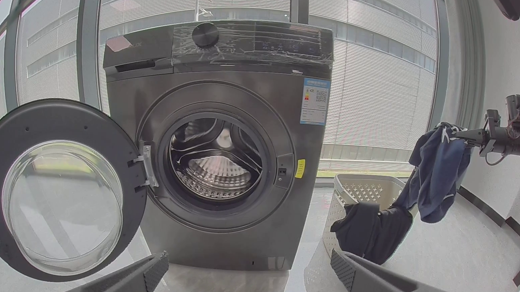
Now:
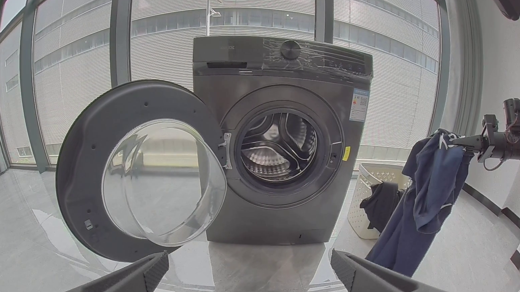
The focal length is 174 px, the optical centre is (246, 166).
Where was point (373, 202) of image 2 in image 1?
[346, 227]
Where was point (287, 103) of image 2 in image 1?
[213, 106]
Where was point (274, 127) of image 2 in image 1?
[226, 133]
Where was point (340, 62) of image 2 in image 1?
[280, 43]
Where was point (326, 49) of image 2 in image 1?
[257, 28]
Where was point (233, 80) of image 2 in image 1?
[144, 83]
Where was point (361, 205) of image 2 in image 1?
[332, 229]
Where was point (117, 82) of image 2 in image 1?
[84, 87]
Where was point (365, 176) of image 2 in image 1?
[340, 192]
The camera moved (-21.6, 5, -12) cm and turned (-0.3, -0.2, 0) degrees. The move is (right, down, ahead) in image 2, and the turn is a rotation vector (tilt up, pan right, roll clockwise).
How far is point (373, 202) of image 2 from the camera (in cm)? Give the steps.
In image 1: (346, 227)
Lens distortion: too large to triangulate
Estimated depth ≈ 66.9 cm
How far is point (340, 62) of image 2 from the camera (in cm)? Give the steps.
In image 1: (280, 43)
Lens distortion: too large to triangulate
Estimated depth ≈ 45.1 cm
